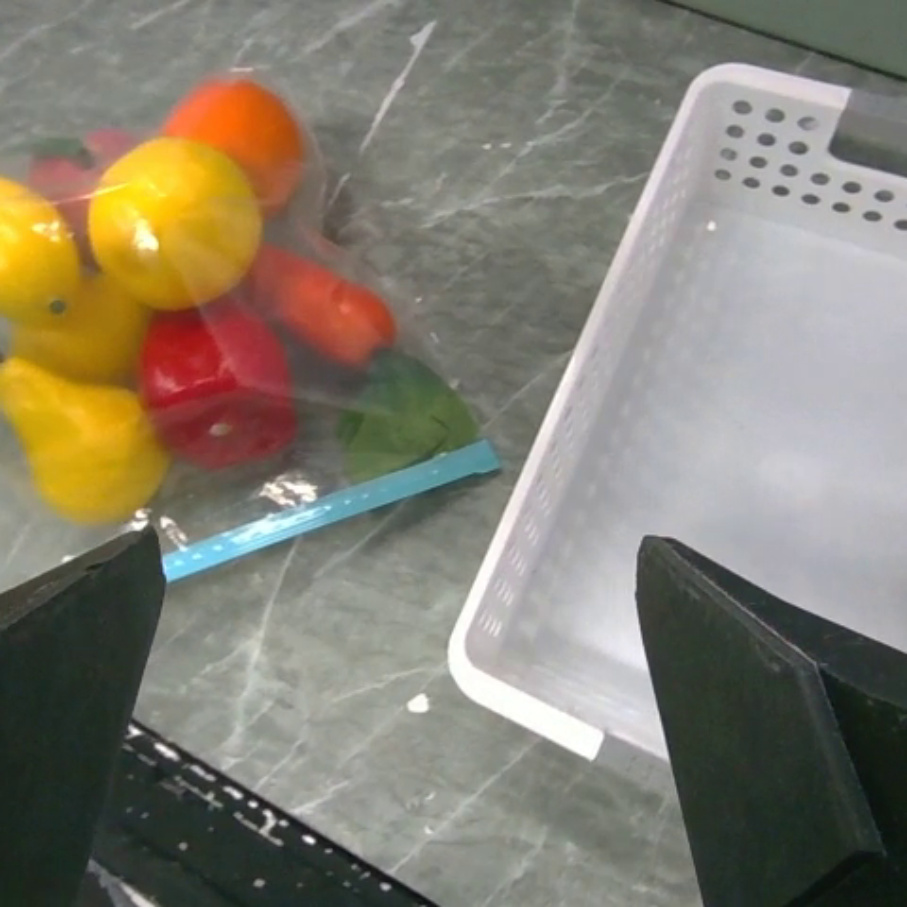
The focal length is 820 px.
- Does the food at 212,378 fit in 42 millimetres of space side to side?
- no
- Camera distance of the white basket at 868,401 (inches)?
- 15.3 inches
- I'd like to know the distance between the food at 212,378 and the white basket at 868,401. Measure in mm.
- 307 millimetres
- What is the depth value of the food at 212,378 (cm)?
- 37.0 centimetres
